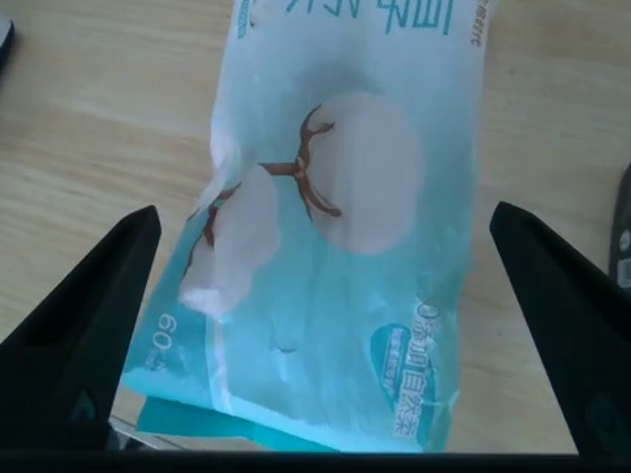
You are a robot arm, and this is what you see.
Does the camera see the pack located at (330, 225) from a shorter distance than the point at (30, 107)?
yes
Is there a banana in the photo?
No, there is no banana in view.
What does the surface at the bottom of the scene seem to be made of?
It seems to be made of light-coloured wood or a wood-look material.
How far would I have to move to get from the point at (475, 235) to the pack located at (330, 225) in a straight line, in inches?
3.7 inches
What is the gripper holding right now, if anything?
The gripper doesn't appear to be holding anything, as its fingers are wide open.
